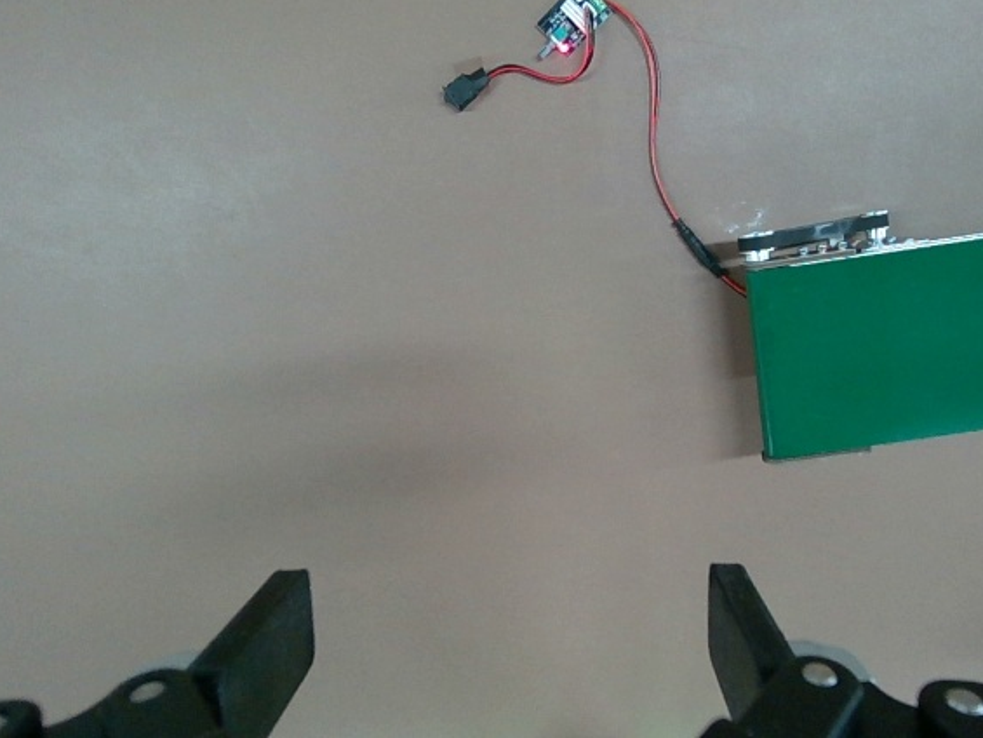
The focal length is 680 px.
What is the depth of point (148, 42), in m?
0.55
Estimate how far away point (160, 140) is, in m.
0.56
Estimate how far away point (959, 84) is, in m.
0.53
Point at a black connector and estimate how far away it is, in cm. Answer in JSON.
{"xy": [460, 93], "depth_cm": 53.6}
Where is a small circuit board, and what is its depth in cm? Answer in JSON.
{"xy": [564, 23], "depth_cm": 52.8}
